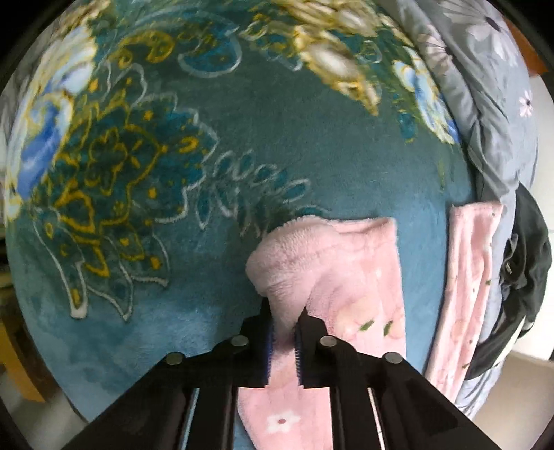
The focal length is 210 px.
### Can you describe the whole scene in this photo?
A black gripper reaches in from the bottom, with its jaws at a crumpled pink cloth lying on a teal fabric with a floral pattern. Another strip of pink cloth lies to the right, near grey floral fabric and a dark piece of material. The corners of the image are darkened and curved, as in a wide-angle view.

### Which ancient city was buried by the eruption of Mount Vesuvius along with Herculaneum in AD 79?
Pompeii was buried by that eruption.

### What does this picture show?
It shows a black gripper at a pink cloth on a teal floral fabric, with more cloth off to the right.

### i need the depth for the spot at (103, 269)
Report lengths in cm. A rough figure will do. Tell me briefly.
About 10cm from the camera.

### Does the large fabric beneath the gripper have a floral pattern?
Yes, it is decorated with flowers and leaves.

